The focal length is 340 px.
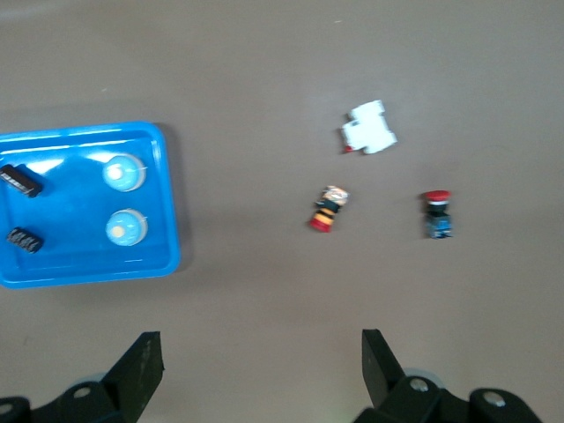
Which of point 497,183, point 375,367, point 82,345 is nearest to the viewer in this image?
point 375,367

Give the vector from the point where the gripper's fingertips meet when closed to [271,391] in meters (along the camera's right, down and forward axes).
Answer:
(-0.013, 0.288, 0.496)

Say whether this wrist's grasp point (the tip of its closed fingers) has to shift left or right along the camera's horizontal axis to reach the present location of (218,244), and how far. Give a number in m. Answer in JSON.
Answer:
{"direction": "left", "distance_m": 0.106}

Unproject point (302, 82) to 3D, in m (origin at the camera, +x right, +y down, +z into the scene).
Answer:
(0.031, -0.218, 0.569)

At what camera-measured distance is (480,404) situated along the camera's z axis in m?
0.094

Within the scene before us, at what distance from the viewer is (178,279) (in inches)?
24.60

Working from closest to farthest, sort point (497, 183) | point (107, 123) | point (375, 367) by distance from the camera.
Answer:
point (375, 367) < point (107, 123) < point (497, 183)

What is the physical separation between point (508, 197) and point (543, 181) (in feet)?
0.210

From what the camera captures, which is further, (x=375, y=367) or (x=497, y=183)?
(x=497, y=183)

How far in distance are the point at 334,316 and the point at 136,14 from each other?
2.045ft

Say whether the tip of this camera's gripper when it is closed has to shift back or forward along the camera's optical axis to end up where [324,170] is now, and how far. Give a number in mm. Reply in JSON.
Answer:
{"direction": "forward", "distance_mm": 428}

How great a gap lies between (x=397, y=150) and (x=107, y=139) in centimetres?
49.6

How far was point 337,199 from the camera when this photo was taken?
57.3 centimetres

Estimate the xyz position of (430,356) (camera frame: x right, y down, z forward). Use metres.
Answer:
(0.280, 0.274, 0.646)

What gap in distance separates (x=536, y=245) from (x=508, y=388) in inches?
11.27

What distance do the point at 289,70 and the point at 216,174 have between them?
0.706 ft

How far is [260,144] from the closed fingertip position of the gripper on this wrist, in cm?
45.8

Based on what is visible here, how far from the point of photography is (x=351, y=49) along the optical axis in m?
0.560

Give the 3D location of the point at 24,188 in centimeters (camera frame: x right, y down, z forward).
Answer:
(-43.5, -4.2, 56.5)

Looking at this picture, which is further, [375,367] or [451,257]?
[451,257]

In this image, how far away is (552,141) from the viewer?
58.1 centimetres

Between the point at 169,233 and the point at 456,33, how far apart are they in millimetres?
581

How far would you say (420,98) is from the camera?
57.1 cm

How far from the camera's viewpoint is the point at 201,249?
2.020 ft

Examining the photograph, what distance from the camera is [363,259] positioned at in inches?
24.28

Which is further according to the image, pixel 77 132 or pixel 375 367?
pixel 77 132

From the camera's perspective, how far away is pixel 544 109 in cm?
57.3
